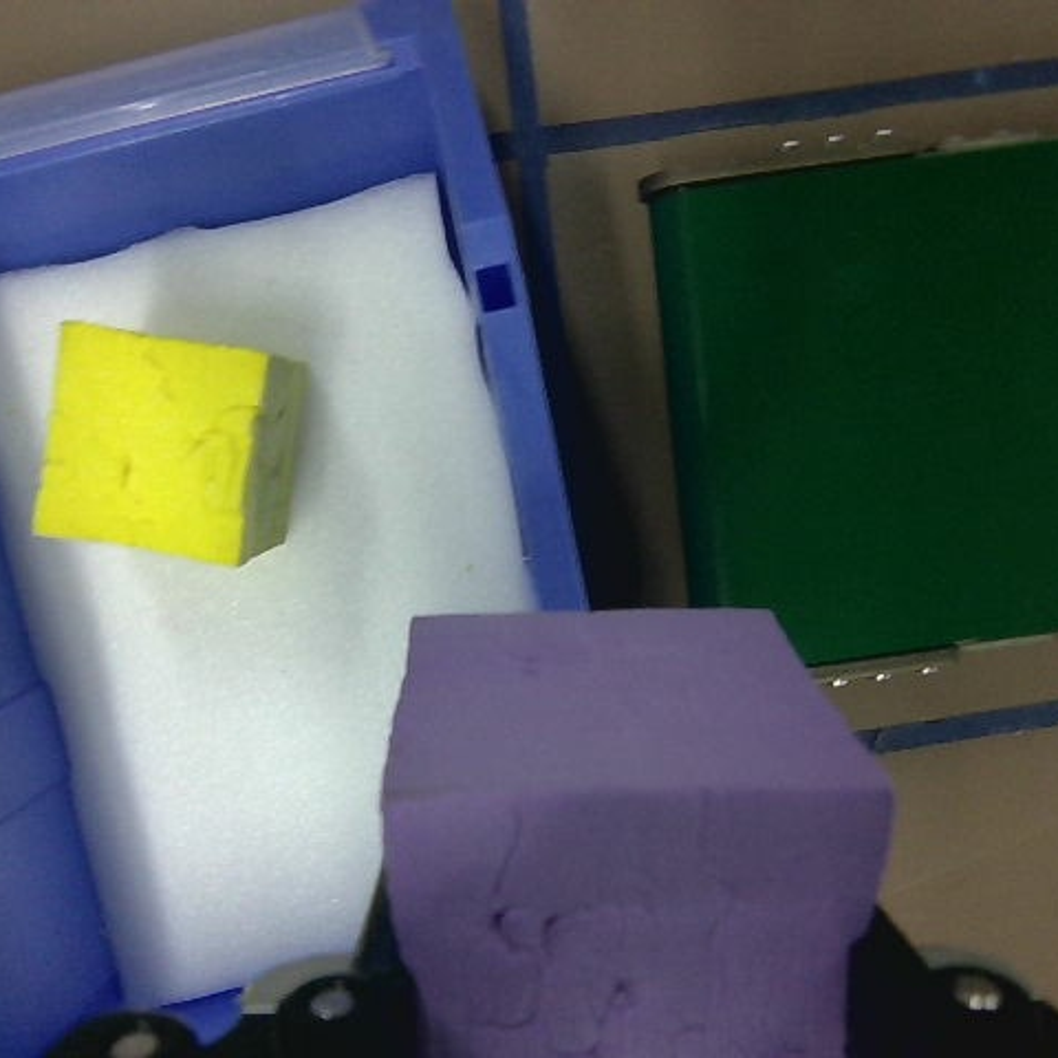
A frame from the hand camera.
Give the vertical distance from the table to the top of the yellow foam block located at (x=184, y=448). It reaches 94 millimetres.
